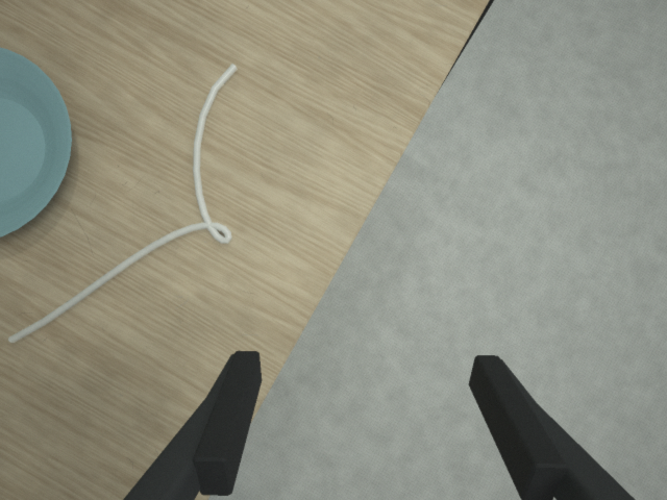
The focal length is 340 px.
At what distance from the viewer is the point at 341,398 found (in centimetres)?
112.7

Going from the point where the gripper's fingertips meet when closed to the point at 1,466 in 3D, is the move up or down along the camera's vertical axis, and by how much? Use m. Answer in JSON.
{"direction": "down", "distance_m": 0.147}

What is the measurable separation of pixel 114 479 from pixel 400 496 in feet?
3.617

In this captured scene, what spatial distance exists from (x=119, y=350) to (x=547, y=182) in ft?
4.314

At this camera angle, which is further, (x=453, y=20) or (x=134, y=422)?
(x=453, y=20)

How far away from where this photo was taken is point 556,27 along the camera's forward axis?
1.206 m

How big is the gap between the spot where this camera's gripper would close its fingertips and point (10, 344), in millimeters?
347

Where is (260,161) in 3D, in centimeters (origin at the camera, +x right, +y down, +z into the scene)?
(-6.5, -7.8, 30.3)

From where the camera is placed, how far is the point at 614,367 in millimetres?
1143

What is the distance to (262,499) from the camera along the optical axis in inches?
43.54

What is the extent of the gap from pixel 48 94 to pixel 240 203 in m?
0.181

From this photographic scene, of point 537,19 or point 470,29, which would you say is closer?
point 470,29

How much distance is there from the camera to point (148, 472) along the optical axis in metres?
0.067

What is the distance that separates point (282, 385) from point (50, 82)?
3.382ft

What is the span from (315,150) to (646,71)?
1.533 m

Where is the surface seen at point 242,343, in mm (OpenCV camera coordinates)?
(-79, 80, 294)

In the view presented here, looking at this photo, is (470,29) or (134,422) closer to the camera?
(134,422)

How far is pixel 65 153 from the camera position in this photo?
0.280 metres

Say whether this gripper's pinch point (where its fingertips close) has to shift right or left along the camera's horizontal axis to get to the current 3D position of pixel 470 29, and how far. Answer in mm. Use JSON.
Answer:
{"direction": "right", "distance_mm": 116}

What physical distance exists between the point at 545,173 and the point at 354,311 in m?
0.812

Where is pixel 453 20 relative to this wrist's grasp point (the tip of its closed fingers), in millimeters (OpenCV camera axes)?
(101, -245, 213)

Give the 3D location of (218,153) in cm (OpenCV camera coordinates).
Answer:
(-10.2, -8.6, 30.3)

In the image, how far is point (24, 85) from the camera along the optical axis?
0.292 metres

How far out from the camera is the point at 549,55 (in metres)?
1.200

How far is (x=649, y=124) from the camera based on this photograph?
1.191 meters
